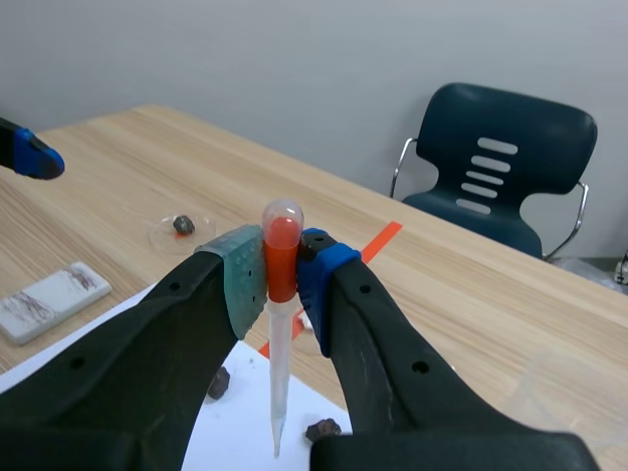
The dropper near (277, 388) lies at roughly 14.5 centimetres from the camera.
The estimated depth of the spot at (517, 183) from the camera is 113.9 centimetres.
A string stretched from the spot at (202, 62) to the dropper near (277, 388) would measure 118.3 centimetres.
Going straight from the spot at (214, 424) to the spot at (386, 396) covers 33.1 centimetres.
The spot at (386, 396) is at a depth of 6.2 centimetres.
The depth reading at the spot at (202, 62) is 113.9 centimetres.
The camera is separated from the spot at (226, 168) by 71.7 centimetres.
